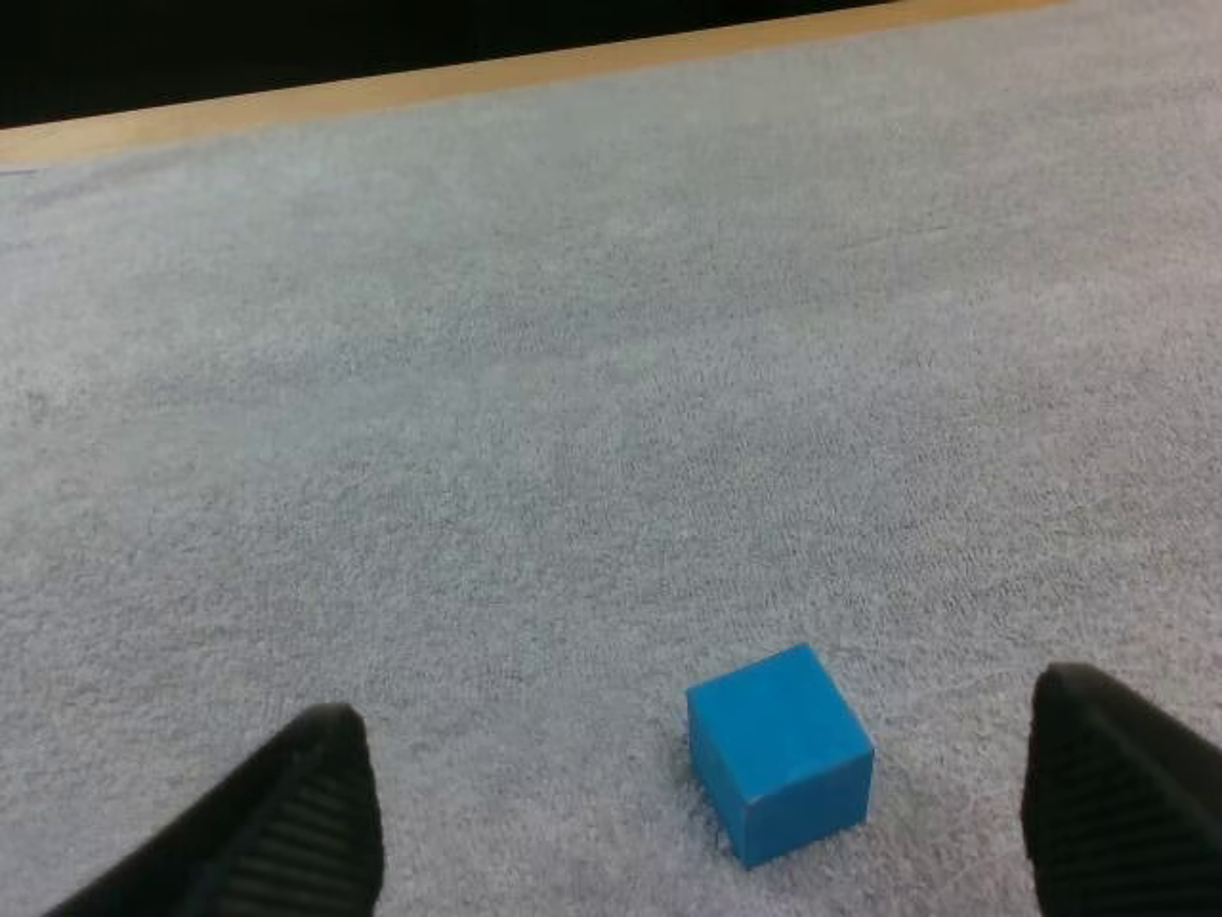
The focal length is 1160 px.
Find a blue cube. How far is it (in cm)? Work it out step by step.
Location: (781, 755)
Edge pixels: (745, 666), (817, 839)
Size in pixels = √((817 − 745)² + (839 − 666)²) = 187 px
Actual size ≈ 3.9 cm
Depth = focal length × actual size ÷ size in pixels = 1160 × 3.9 ÷ 187 = 24.2 cm
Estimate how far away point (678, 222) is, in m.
0.42
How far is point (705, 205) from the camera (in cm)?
42.3
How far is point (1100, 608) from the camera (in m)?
0.29
